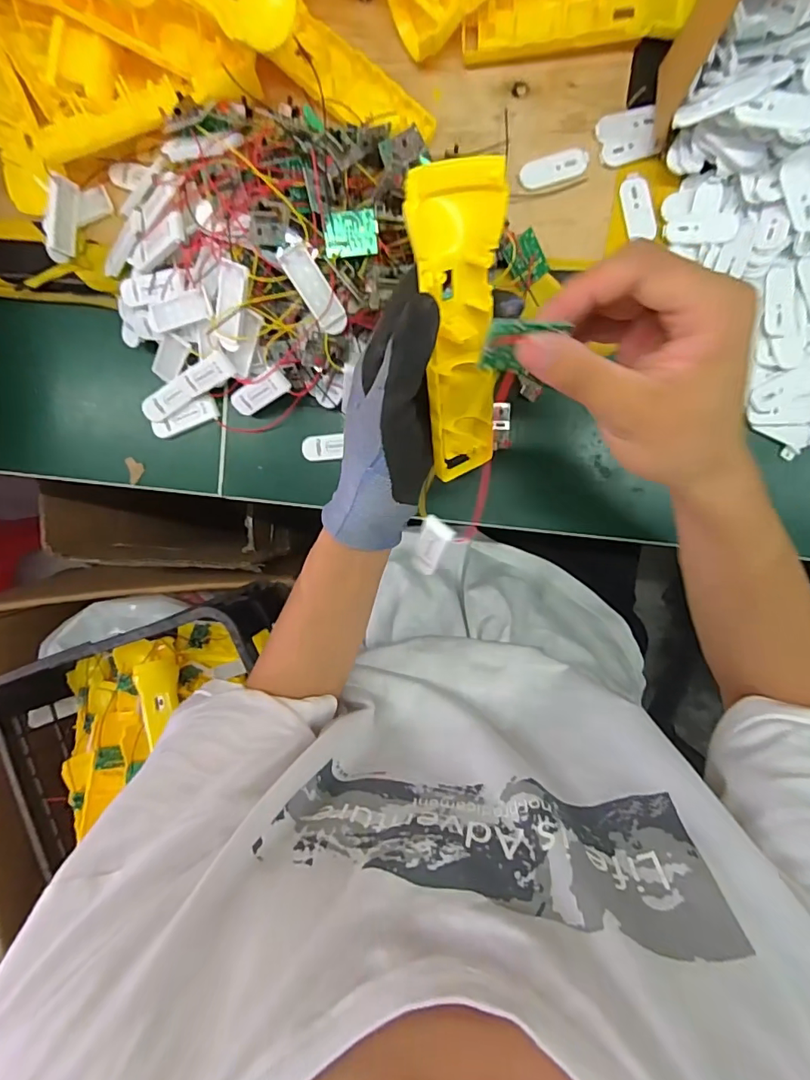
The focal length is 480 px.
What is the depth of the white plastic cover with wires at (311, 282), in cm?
32.3
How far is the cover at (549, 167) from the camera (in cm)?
35.9
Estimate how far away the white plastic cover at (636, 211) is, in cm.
35.5
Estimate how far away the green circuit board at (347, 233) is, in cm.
31.9
